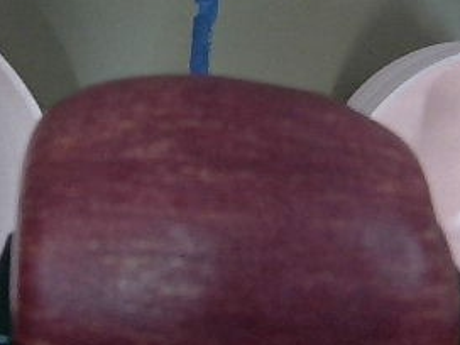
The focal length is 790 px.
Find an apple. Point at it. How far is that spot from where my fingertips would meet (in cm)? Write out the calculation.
Where the fingertips would meet: pixel (217, 270), depth ≈ 15.9 cm
Apple: pixel (239, 301), depth ≈ 11.1 cm
Forward = object depth - fingertip depth = 11.1 - 15.9 = -4.8 cm
Right of the fingertips ≈ 0.0 cm
Down from the fingertips ≈ -0.7 cm
Distance = √(forward² + right² + down²) = √((-4.8)² + 0.0² + (-0.7)²) = 4.9 cm
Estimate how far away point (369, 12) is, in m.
0.336
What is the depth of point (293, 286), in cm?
11.3
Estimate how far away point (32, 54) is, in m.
0.317
